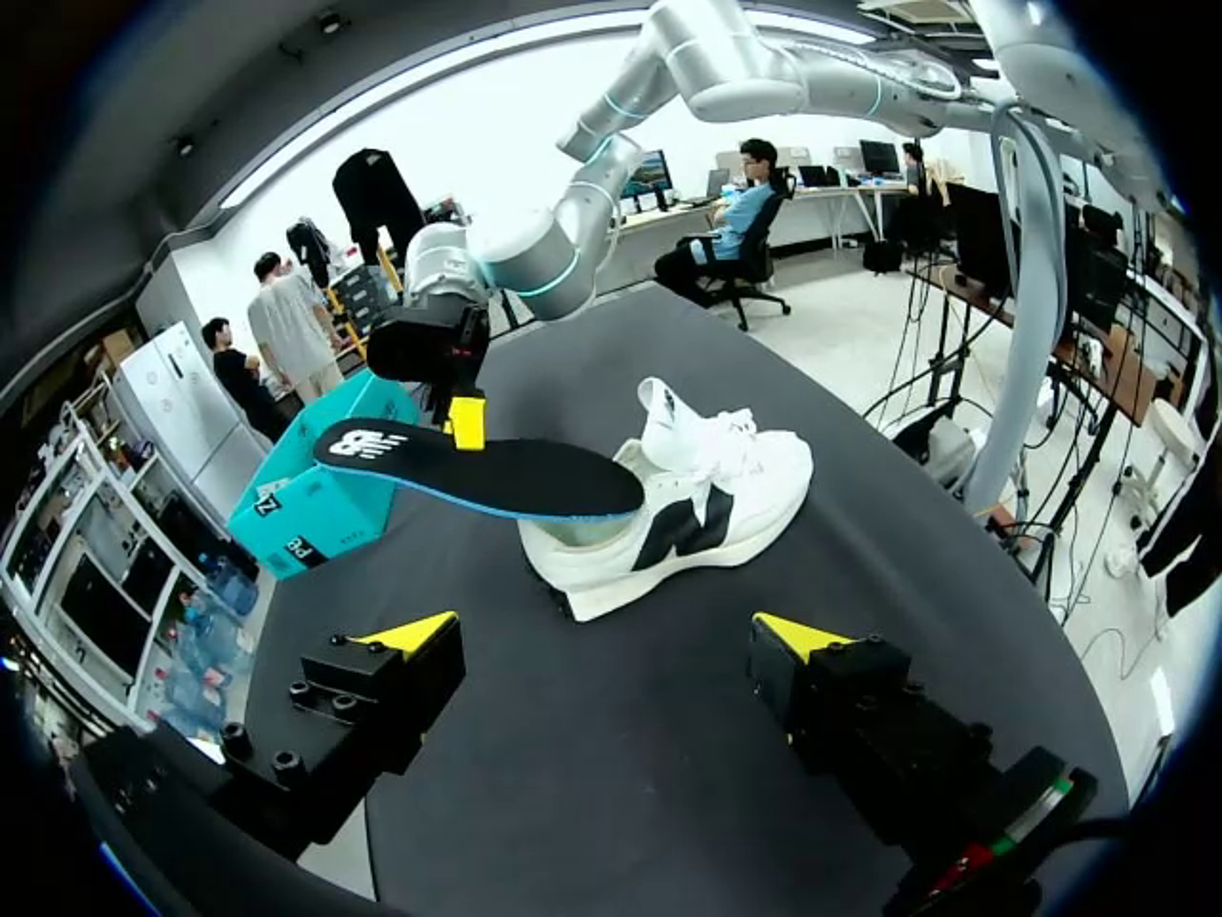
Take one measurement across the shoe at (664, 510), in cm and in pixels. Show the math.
Real size ~ 24.7 cm
Endpoints: (571, 616), (749, 416)
Size in the image = sqrt((749 - 571)**2 + (616 - 416)**2) = 268 px
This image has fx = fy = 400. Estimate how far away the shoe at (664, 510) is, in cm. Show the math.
Distance = focal length * real size / size in the image = 400 * 24.7 / 268 = 36.9 cm
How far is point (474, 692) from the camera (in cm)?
32.6
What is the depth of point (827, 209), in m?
3.051
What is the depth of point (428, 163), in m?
2.197
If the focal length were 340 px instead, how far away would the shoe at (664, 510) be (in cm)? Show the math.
Distance = focal length * real size / size in the image = 340 * 24.7 / 268 = 31.3 cm
